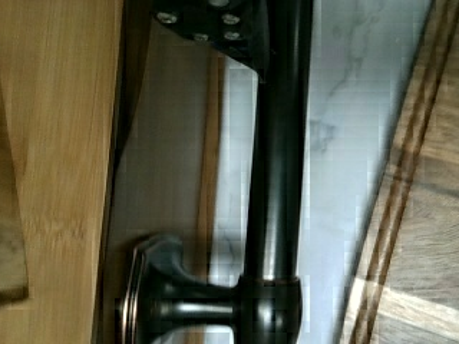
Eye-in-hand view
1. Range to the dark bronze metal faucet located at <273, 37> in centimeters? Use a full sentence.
The z-distance from the camera to the dark bronze metal faucet located at <273, 37> is 17.8 cm.
